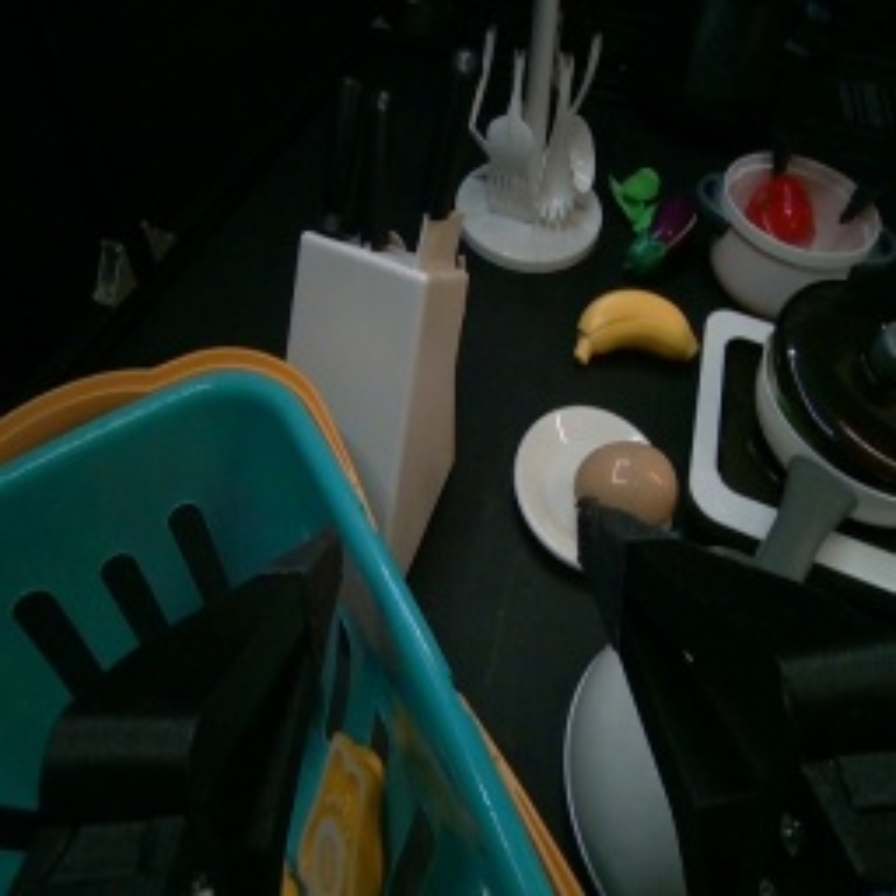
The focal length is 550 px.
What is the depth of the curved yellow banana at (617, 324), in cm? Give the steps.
Real span ≈ 8.3 cm
Edges: (578, 326), (686, 322)
Span in the image = sqrt((686 - 578)^2 + (326 - 322)^2) = 108 px
Depth = focal length * real span / span in the image = 550 * 8.3 / 108 = 42.3 cm
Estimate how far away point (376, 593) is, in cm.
18.2
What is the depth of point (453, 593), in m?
0.34
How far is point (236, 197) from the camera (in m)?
0.57
